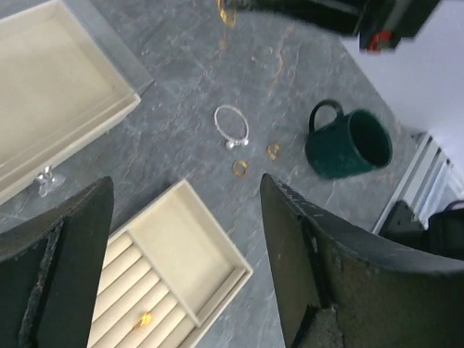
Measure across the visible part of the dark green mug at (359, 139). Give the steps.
True size ≈ 11.3 cm
Endpoints: (307, 139), (389, 139)
Size in pixels = 389 − 307 = 82 px
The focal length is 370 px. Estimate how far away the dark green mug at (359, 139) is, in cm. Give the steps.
Depth = focal length × true size / size in pixels = 370 × 11.3 / 82 = 51.0 cm
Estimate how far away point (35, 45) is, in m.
0.36
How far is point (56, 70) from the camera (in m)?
0.36
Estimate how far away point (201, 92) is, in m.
0.49
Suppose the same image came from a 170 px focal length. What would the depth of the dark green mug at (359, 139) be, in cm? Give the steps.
Depth = focal length × true size / size in pixels = 170 × 11.3 / 82 = 23.4 cm
